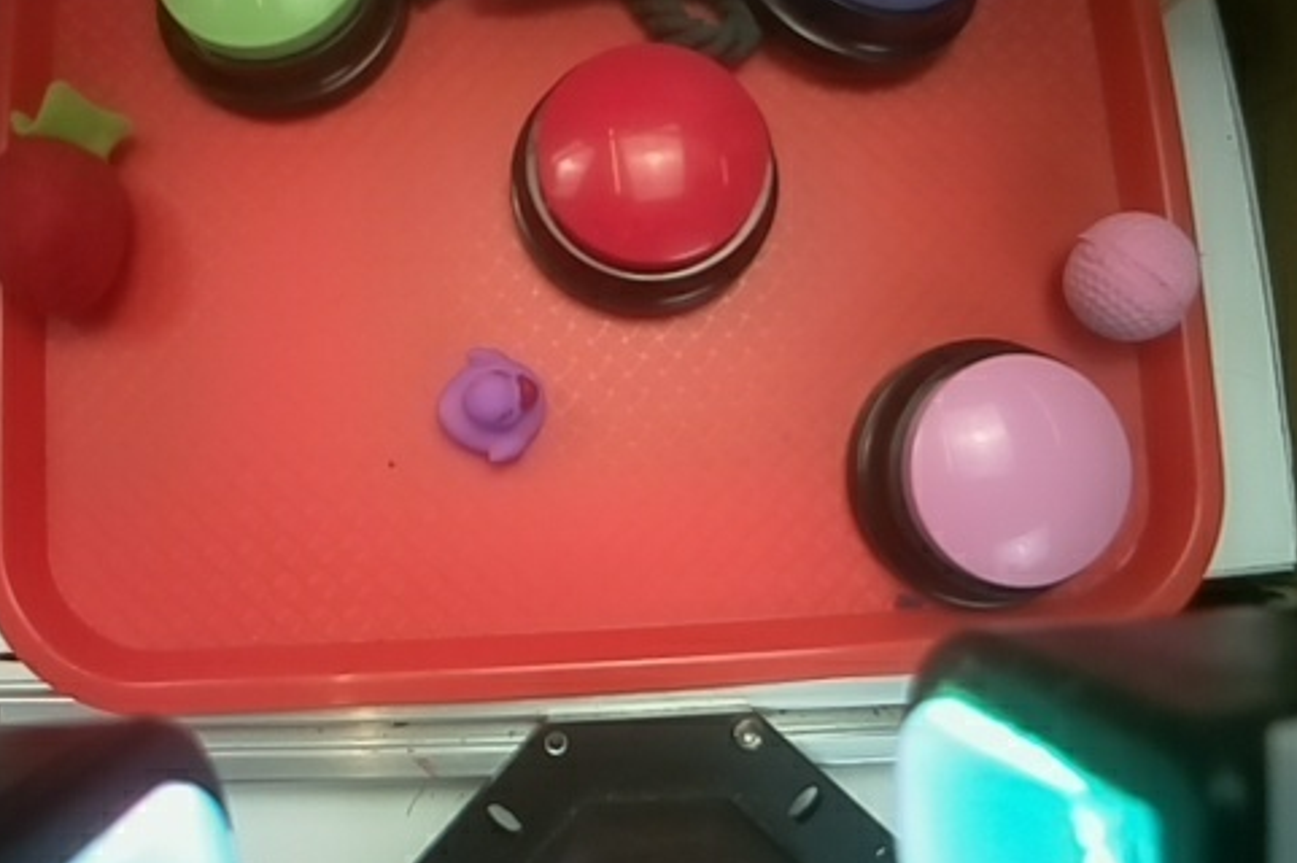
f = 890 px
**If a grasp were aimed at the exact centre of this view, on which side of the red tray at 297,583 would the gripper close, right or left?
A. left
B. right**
B

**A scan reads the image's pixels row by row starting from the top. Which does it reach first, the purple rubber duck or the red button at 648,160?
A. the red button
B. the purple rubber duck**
A

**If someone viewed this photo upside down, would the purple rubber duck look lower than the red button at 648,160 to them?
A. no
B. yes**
A

